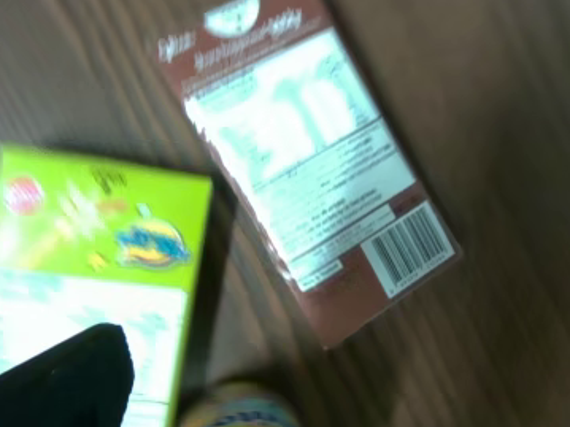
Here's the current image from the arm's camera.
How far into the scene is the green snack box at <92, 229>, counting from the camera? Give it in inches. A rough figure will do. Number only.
8

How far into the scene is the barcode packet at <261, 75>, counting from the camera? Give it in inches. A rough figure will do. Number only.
9

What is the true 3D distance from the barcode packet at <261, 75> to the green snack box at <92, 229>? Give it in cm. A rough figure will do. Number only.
9

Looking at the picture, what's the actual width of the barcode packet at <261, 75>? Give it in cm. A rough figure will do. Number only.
7

